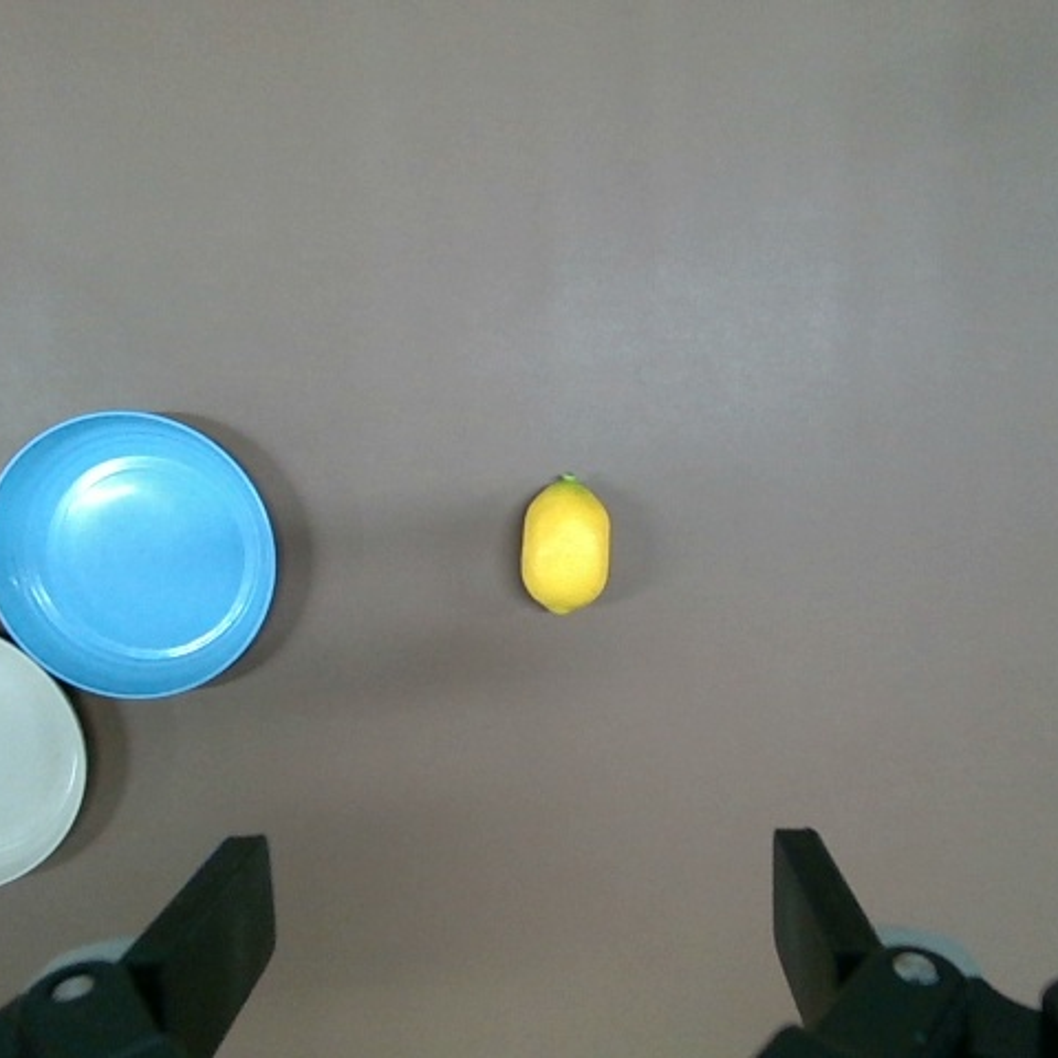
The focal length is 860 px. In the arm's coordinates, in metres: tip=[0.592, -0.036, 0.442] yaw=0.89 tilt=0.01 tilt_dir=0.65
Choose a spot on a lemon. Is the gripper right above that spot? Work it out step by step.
Lemon: pixel (567, 519)
Where the gripper would land: (553, 554)
Offset right in the image ≈ 0.009 m
Offset up in the image ≈ 0.023 m
Image right, in the arm's axes = (cos(yaw), sin(yaw)) = (cos(0.89), sin(0.89)) = (0.629, 0.777)
Image up, in the arm's axes = (-sin(yaw), cos(yaw)) = (-0.777, 0.629)
Move = offset right · image right + offset up · image up = 0.009 · (0.629, 0.777) + 0.023 · (-0.777, 0.629) = (-0.012, 0.021) m
Target = tip + move = (0.592, -0.036) + (-0.012, 0.021) = (0.580, -0.015) m
Distance to move = √((-0.012)² + 0.021²) = 0.024 m
Lined up (within 0.02 m)? 0.024 ≥ 0.02, so no
